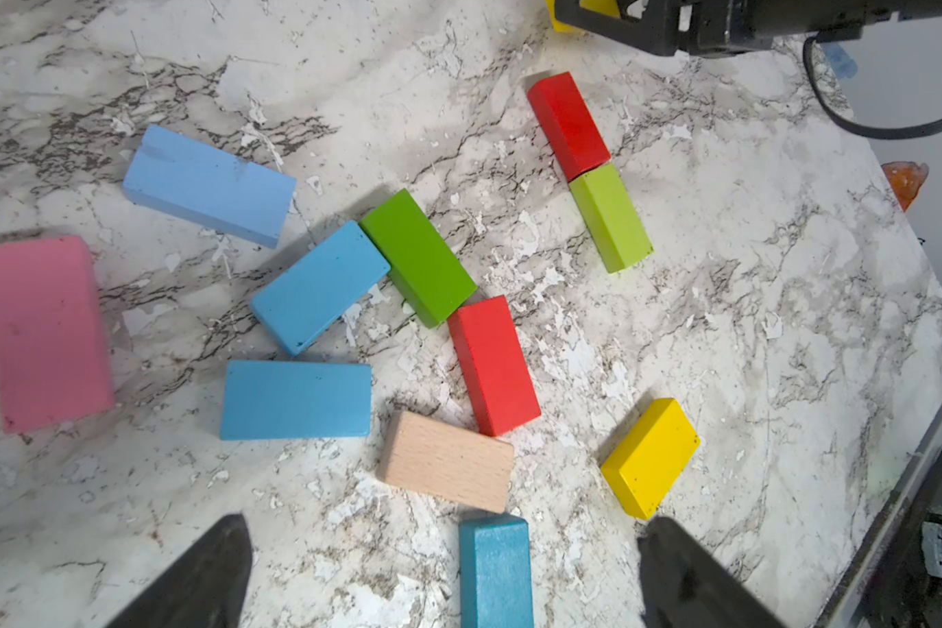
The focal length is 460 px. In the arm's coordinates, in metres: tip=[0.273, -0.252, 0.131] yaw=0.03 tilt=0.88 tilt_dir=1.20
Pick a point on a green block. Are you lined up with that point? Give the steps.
Green block: pixel (429, 274)
Spot straight below the gripper: (326, 483)
Error right in the image ~ 0.040 m
Error up in the image ~ 0.087 m
Image right, in the arm's axes = (cos(yaw), sin(yaw)) = (cos(0.03), sin(0.03)) = (1.000, 0.030)
Image up, in the arm's axes = (-sin(yaw), cos(yaw)) = (-0.030, 1.000)
Move = error right * image right + error up * image up = 0.040 * (1.000, 0.030) + 0.087 * (-0.030, 1.000) = (0.037, 0.088) m
Goal = tip + move = (0.273, -0.252) + (0.037, 0.088) = (0.310, -0.164) m
Distance to move = sqrt(0.037**2 + 0.088**2) = 0.095 m
Lined up (within 0.02 m)? 0.095 >= 0.02, so no
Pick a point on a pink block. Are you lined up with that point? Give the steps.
Pink block: pixel (40, 291)
Spot straight below the gripper: (326, 483)
Error right in the image ~ -0.106 m
Error up in the image ~ 0.063 m
Image right, in the arm's axes = (cos(yaw), sin(yaw)) = (cos(0.03), sin(0.03)) = (1.000, 0.030)
Image up, in the arm's axes = (-sin(yaw), cos(yaw)) = (-0.030, 1.000)
Move = error right * image right + error up * image up = -0.106 * (1.000, 0.030) + 0.063 * (-0.030, 1.000) = (-0.108, 0.060) m
Goal = tip + move = (0.273, -0.252) + (-0.108, 0.060) = (0.165, -0.192) m
Distance to move = sqrt((-0.108)**2 + 0.060**2) = 0.124 m
Lined up (within 0.02 m)? 0.124 >= 0.02, so no
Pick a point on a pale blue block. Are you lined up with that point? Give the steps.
Pale blue block: pixel (186, 180)
Spot straight below the gripper: (326, 483)
Error right in the image ~ -0.069 m
Error up in the image ~ 0.111 m
Image right, in the arm's axes = (cos(yaw), sin(yaw)) = (cos(0.03), sin(0.03)) = (1.000, 0.030)
Image up, in the arm's axes = (-sin(yaw), cos(yaw)) = (-0.030, 1.000)
Move = error right * image right + error up * image up = -0.069 * (1.000, 0.030) + 0.111 * (-0.030, 1.000) = (-0.072, 0.109) m
Goal = tip + move = (0.273, -0.252) + (-0.072, 0.109) = (0.201, -0.143) m
Distance to move = sqrt((-0.072)**2 + 0.109**2) = 0.131 m
Lined up (within 0.02 m)? 0.131 >= 0.02, so no
